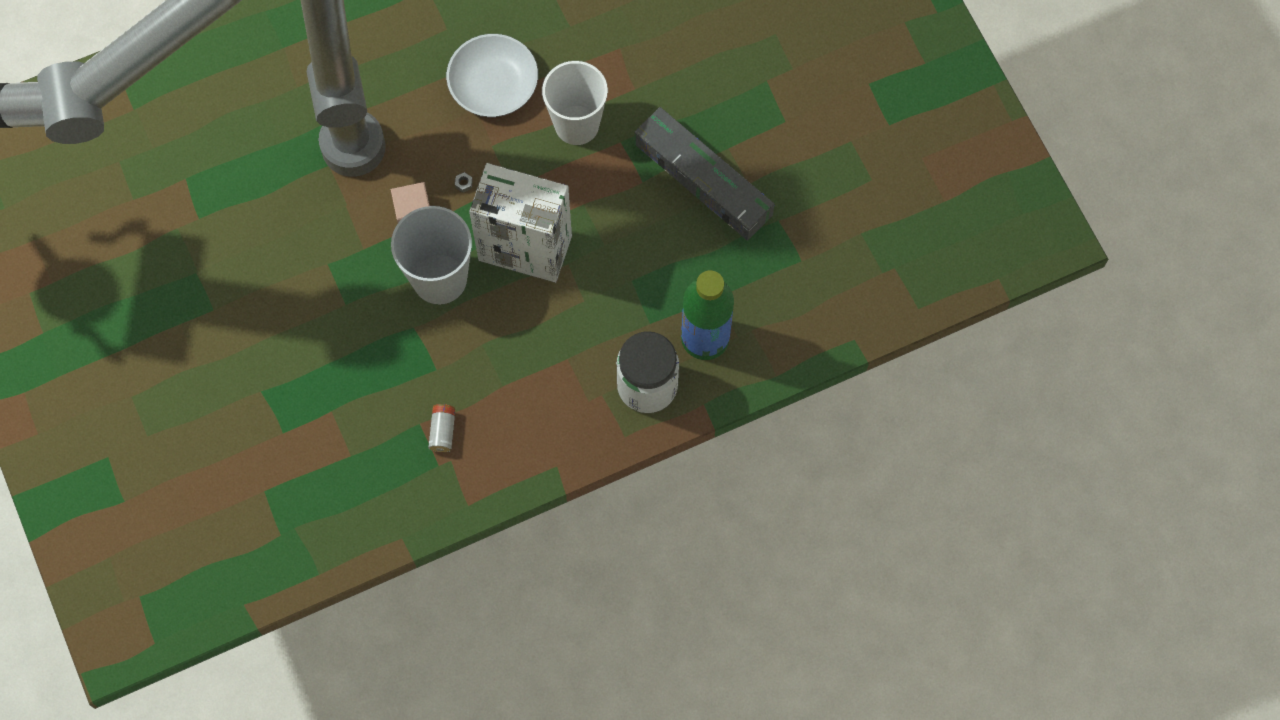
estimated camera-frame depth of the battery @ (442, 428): 247 centimeters.
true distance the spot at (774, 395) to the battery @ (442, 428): 39 centimeters.
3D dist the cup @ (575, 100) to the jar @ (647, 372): 39 centimeters.
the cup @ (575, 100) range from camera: 261 centimeters.
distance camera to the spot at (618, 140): 261 centimeters.
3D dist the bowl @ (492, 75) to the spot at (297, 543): 62 centimeters.
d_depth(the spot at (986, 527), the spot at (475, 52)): 64 centimeters.
